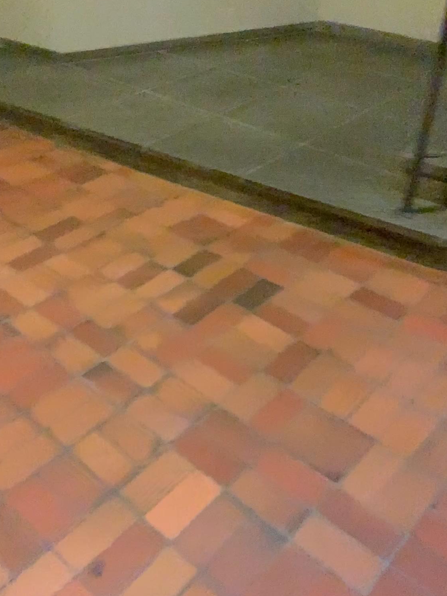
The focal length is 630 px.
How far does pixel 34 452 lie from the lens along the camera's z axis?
1.72 m

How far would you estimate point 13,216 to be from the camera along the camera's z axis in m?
2.75

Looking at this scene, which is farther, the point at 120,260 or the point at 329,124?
the point at 329,124

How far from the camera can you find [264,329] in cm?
215

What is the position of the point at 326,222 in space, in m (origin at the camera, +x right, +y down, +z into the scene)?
(0.43, -0.32, 2.66)

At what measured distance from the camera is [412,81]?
379cm

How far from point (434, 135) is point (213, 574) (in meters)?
2.17

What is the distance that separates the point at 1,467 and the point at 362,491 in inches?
37.5

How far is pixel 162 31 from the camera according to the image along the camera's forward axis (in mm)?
4108

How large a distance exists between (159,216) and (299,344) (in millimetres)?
993

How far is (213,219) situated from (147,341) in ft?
2.74

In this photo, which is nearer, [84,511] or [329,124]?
[84,511]

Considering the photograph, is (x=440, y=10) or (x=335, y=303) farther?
(x=440, y=10)

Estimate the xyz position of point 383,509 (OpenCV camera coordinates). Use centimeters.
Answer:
(40, 53, 161)

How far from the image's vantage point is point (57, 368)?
198 centimetres

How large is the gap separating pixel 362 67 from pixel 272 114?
3.43 ft

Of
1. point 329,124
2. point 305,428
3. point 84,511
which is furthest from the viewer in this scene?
point 329,124

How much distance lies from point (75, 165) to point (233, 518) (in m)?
2.12

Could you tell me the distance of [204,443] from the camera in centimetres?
177

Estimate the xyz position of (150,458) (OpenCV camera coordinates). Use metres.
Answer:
(-0.20, 0.44, 1.72)

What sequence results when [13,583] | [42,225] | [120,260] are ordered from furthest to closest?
1. [42,225]
2. [120,260]
3. [13,583]

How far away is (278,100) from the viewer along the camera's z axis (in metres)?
3.50

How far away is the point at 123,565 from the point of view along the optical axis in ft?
4.81
